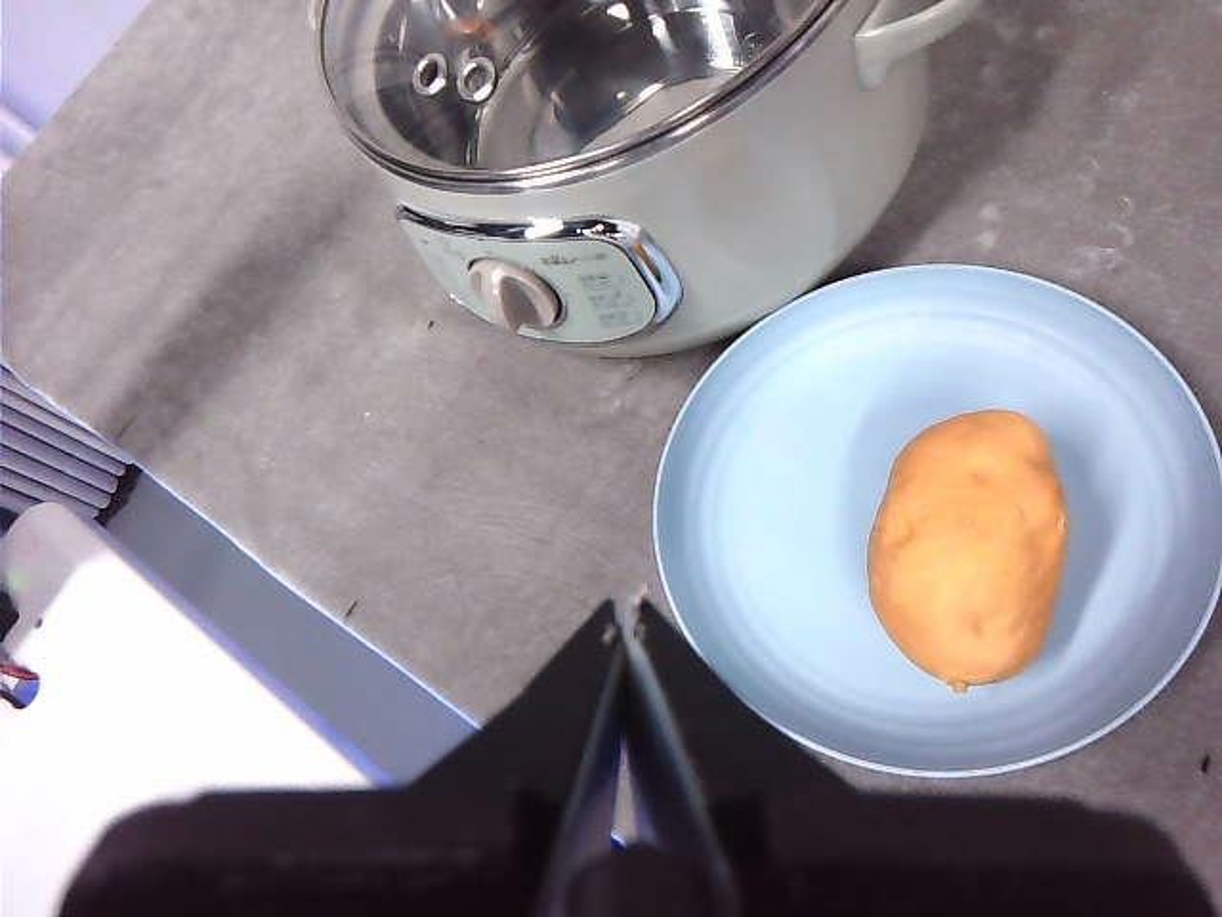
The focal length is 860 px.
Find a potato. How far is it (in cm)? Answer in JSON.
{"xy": [969, 533], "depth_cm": 27.4}
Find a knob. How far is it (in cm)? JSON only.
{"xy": [520, 300], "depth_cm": 34.2}
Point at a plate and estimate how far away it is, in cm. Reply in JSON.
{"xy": [791, 430], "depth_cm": 37.0}
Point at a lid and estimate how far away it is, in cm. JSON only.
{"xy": [455, 90], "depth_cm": 40.1}
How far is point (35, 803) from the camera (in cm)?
42.8
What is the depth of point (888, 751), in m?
0.30
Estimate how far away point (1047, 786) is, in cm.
29.1
